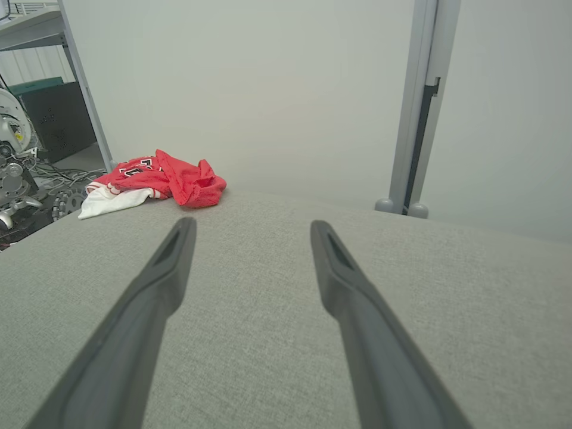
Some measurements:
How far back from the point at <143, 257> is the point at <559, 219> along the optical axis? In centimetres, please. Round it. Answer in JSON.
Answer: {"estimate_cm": 23}
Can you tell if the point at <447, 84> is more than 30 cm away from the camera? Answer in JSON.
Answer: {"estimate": true}
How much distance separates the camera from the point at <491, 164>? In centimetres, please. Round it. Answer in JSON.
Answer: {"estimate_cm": 58}
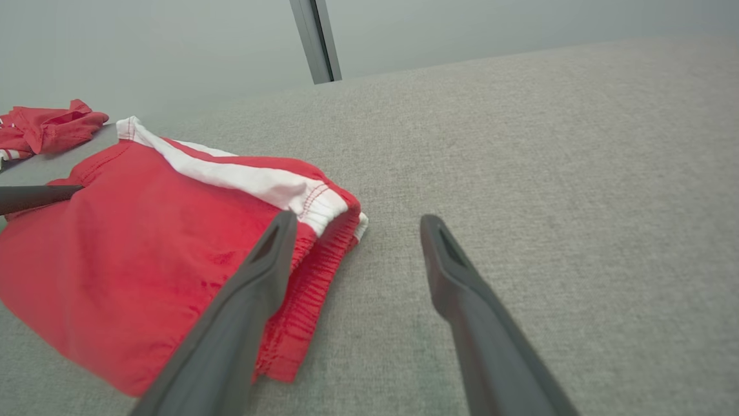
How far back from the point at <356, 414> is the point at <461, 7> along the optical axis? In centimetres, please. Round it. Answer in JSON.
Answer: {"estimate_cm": 43}
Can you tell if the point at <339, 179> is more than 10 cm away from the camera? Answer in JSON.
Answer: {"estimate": true}
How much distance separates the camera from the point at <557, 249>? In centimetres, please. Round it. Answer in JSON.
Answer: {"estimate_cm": 16}
